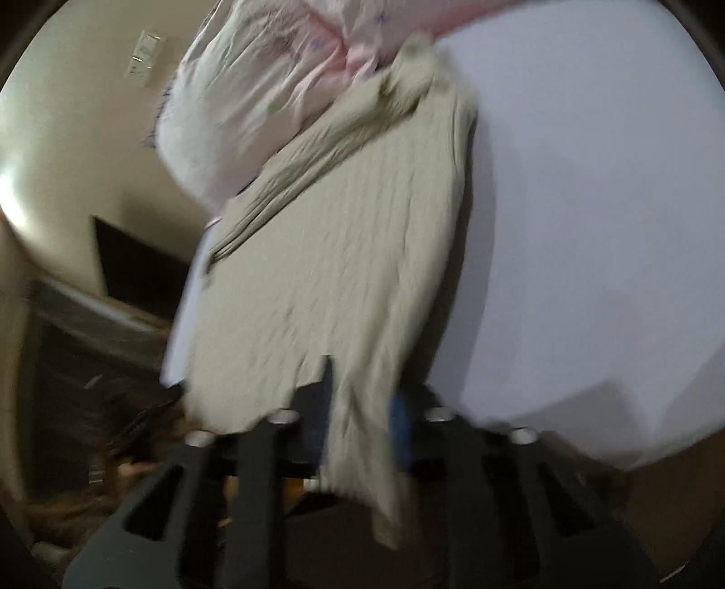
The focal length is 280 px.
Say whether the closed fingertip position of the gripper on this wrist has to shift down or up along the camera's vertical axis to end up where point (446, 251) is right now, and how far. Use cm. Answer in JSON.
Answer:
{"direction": "up", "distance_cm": 5.8}

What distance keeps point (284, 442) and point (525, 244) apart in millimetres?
108

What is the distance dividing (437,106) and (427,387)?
190 mm

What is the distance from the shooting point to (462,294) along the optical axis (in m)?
0.106

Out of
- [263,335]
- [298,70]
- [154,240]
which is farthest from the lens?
[154,240]

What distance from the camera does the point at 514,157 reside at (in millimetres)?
109

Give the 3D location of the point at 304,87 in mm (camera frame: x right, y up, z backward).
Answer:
(-84, 315, -319)

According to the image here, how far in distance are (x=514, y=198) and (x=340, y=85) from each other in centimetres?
35.8

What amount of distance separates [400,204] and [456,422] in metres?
0.122

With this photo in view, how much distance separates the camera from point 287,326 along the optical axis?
19.1 cm

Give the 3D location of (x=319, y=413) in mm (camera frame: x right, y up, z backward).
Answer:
(-13, -36, -81)

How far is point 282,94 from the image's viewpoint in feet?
1.089

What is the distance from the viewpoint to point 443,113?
0.508 ft

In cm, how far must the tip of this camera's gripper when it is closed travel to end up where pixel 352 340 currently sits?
1.9

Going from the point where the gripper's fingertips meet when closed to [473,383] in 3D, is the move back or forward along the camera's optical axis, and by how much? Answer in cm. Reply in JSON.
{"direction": "back", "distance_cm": 3.9}

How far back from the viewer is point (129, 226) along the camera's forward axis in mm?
877

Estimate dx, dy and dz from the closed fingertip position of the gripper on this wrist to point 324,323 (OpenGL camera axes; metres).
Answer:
(-0.023, 0.023, -0.033)

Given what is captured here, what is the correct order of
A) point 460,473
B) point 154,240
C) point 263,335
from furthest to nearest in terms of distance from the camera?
point 154,240
point 263,335
point 460,473

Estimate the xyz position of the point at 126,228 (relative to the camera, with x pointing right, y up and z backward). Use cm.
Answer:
(-104.1, 31.7, -87.6)

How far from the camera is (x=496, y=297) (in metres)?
0.095

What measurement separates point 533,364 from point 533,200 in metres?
0.067

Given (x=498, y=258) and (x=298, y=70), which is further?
(x=298, y=70)

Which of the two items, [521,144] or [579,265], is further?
[521,144]

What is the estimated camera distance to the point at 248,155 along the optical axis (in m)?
0.426

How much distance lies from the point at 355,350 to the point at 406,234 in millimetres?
65

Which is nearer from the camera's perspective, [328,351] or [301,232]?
[328,351]

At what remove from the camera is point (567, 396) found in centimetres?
6.4
